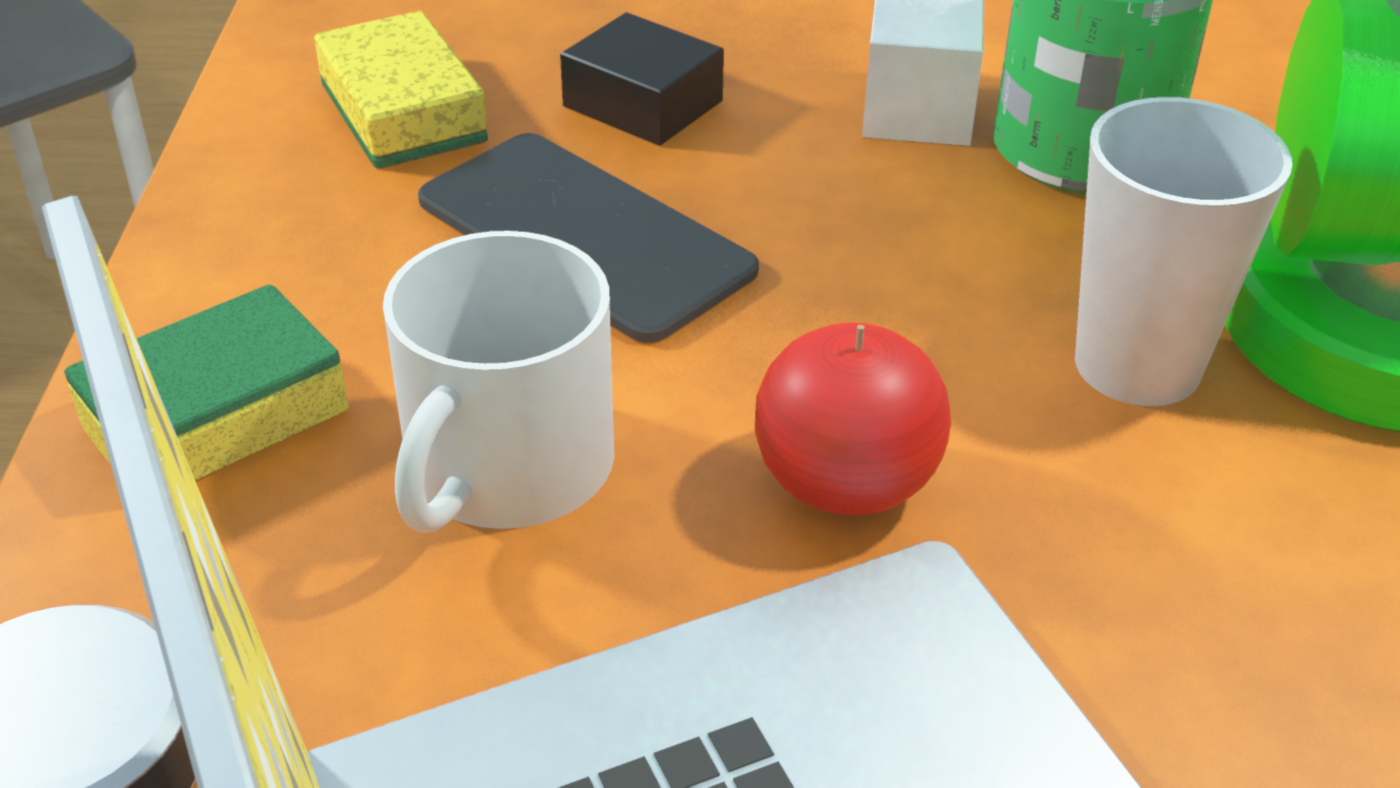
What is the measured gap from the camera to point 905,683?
54.7 cm

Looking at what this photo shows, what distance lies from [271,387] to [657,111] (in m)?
0.260

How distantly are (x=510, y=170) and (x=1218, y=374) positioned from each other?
1.099 ft

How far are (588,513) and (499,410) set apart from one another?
0.217 ft

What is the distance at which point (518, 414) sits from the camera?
0.580m

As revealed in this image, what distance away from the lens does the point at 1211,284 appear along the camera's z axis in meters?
0.624

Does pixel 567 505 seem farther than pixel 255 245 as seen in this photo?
No

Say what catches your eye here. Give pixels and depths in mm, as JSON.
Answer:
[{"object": "phone", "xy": [602, 221], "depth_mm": 751}, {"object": "box", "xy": [642, 77], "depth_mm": 802}]

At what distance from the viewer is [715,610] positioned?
0.586 m

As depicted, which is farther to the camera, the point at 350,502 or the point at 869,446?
the point at 350,502

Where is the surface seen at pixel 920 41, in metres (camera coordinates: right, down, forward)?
(0.105, -0.168, 0.787)

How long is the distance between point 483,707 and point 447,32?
18.60 inches

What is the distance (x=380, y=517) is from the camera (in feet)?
2.032

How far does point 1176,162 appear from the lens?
661 mm

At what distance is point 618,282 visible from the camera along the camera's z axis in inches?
28.22

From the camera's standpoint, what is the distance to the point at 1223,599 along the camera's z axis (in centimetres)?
59.3

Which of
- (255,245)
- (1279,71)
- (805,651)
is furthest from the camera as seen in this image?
(1279,71)

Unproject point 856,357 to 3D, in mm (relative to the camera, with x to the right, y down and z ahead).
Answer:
(56, -13, 588)
